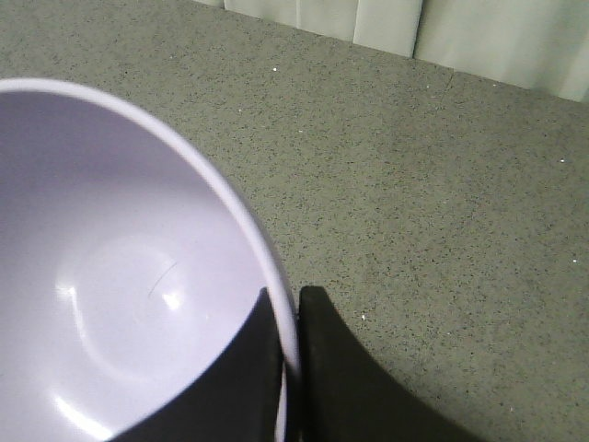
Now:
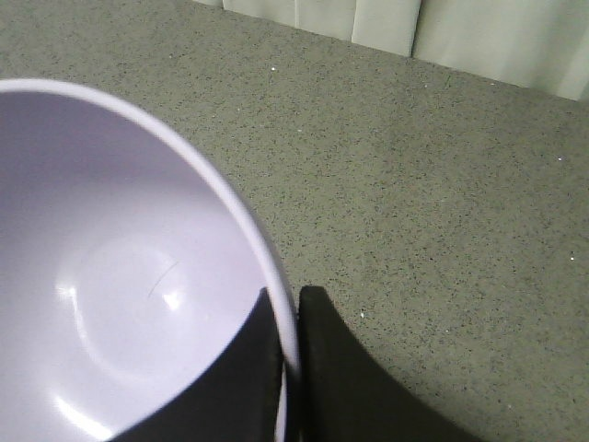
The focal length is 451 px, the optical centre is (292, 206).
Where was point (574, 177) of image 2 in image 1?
[577, 179]
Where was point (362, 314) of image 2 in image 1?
[363, 316]
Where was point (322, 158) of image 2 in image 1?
[323, 159]
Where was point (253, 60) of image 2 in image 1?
[254, 60]
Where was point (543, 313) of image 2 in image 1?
[545, 316]
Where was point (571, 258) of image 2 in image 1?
[574, 260]
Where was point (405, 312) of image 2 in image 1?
[406, 314]
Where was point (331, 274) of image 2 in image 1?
[332, 276]
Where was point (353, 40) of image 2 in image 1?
[355, 41]
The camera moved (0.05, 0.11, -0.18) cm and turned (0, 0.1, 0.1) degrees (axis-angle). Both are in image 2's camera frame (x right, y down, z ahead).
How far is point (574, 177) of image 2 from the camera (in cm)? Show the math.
Same point in image 1: (577, 179)
Lens distortion: small
With the camera's turn undone = (577, 179) rotated by (0, -0.1, -0.1) degrees = (576, 179)
Disparity in x = 576 - 574 = 2 px, too small to triangulate
Depth ≈ 54.4 cm
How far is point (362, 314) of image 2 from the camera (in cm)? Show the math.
Same point in image 1: (363, 316)
Lens distortion: small
With the camera's turn undone = (363, 316) rotated by (0, -0.1, -0.1) degrees = (362, 316)
Disparity in y = 316 - 314 = 2 px, too small to triangulate
Depth ≈ 45.8 cm
